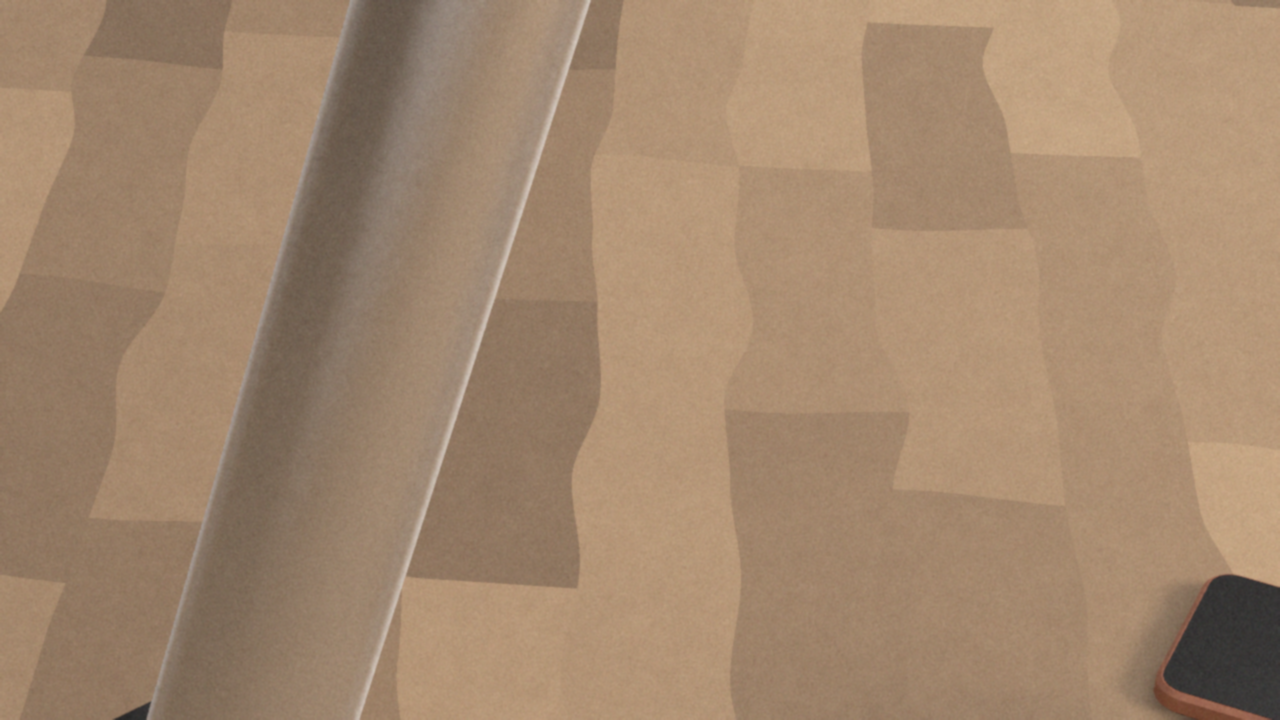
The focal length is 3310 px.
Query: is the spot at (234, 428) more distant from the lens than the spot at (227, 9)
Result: No
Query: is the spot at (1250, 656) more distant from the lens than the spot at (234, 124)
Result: No
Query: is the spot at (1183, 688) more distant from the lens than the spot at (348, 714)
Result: Yes
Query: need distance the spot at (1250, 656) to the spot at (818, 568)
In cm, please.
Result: 14.3 cm
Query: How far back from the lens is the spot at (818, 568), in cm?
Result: 108.7 cm
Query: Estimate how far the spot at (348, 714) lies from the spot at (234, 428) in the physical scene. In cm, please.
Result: 7.3 cm
